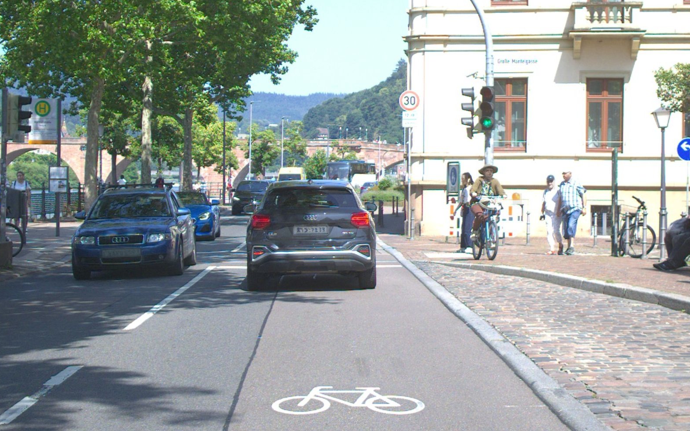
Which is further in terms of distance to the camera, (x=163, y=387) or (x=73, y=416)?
(x=163, y=387)

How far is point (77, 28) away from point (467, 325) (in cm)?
3319

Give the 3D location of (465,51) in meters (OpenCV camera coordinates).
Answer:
(3.44, -4.65, 42.82)

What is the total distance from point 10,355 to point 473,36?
101 feet

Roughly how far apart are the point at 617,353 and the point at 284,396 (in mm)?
3466

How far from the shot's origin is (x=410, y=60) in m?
42.5

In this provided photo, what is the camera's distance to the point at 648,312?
16258 millimetres

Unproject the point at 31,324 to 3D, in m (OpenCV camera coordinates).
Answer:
(-3.43, 1.18, 16.37)

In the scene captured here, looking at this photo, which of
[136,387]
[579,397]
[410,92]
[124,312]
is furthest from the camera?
[410,92]

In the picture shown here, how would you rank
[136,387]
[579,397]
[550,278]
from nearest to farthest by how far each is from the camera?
[579,397], [136,387], [550,278]

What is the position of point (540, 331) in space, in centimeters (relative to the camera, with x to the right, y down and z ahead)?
(186, 109, 1427)

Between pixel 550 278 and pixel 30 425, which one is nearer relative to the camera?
pixel 30 425

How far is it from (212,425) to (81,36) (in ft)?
123

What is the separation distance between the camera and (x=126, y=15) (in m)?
46.6

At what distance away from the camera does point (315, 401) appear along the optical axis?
1022 cm

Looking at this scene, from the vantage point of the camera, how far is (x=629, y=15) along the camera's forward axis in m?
41.7

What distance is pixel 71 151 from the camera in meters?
37.7

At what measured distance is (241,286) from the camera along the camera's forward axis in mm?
21123

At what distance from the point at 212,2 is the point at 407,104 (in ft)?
25.3

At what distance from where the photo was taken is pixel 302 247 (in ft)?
64.1

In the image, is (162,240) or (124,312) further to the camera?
(162,240)

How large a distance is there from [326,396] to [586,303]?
25.7ft

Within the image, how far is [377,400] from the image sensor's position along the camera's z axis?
10.3 metres
